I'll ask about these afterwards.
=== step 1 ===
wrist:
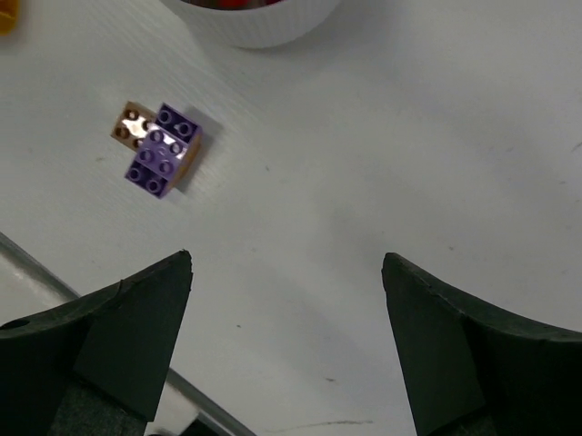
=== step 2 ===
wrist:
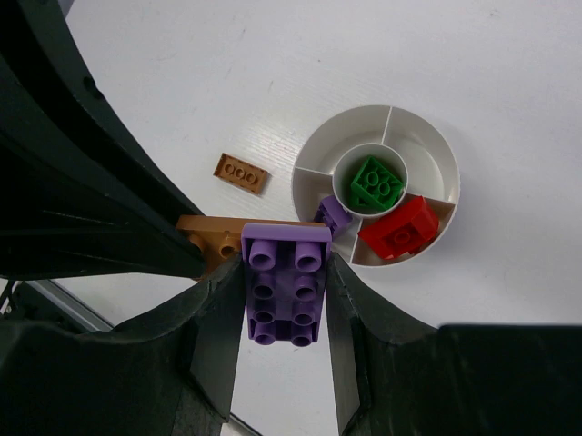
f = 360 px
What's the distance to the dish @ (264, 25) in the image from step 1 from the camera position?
~196 millimetres.

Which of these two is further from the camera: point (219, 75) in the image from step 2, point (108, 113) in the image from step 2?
Point (219, 75) in the image from step 2.

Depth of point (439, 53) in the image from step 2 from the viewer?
~405 millimetres.

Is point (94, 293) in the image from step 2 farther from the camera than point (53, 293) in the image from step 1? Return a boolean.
True

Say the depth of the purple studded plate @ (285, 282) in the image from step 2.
~140 millimetres.

